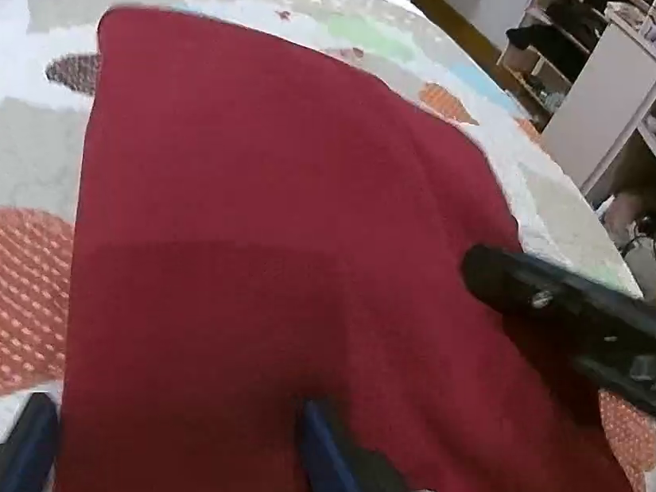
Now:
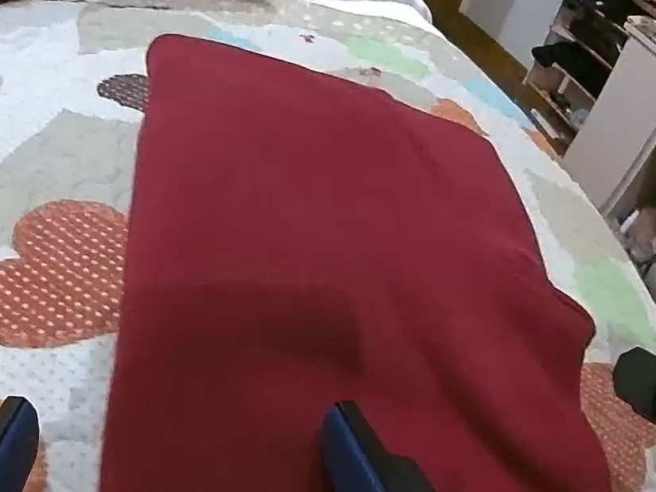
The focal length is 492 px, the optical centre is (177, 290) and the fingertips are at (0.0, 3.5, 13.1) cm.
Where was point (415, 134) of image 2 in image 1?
[400, 123]
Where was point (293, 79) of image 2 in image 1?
[264, 55]
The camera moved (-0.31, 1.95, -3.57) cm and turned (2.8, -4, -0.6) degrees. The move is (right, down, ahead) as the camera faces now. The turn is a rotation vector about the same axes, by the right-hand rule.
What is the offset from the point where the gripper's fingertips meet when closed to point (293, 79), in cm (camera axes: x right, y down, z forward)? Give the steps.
Match in image 1: (264, 55)
Lens distortion: too large to triangulate
Estimated depth ≈ 21.6 cm
Right of the camera ≈ 5.5 cm
Down from the camera ≈ -10.1 cm
Offset = (right, down, depth) - fingertips = (5.5, -10.1, 21.6) - (0.0, 3.5, 13.1) = (5.5, -13.6, 8.5) cm
If I closed now, would that point be between the fingertips? no
